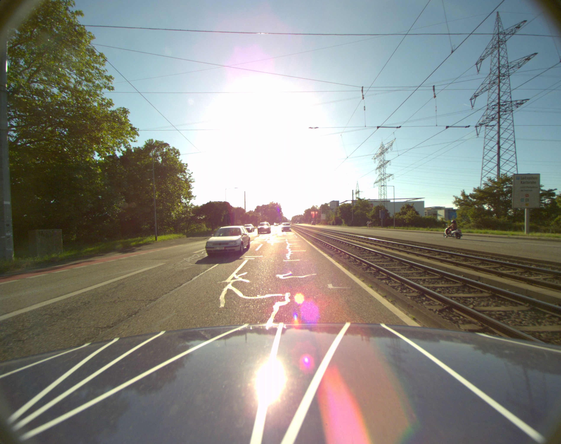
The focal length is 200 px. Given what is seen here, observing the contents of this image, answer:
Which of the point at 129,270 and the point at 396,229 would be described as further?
the point at 396,229

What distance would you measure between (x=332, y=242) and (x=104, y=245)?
17401 millimetres

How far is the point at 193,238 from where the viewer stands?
21.8 m

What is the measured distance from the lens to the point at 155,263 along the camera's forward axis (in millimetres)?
8912

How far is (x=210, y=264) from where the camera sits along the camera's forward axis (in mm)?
8302

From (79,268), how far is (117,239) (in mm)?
11875

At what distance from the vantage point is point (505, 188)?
30.1 metres

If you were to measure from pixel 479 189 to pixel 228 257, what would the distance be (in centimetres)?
4163

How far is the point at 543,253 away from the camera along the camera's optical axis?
29.0 ft

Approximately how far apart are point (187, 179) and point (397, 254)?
22.7 m

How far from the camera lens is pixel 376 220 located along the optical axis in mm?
51209

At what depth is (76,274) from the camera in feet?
24.8

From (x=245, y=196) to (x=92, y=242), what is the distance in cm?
4656

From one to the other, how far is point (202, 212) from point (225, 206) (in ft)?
13.1

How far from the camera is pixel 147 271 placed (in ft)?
24.2

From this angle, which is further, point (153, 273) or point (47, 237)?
point (47, 237)

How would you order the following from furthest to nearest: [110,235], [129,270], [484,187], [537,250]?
[484,187] > [110,235] > [537,250] > [129,270]

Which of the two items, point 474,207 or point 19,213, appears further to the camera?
point 474,207

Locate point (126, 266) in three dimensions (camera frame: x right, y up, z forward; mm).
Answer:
(-6899, -1861, 8746)

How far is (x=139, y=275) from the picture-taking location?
22.6ft

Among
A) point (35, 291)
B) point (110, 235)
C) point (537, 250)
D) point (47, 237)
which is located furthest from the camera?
point (110, 235)

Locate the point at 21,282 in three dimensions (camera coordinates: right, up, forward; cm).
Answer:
(-871, -195, 660)

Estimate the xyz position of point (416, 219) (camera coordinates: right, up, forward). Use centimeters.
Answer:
(2562, 79, 3747)
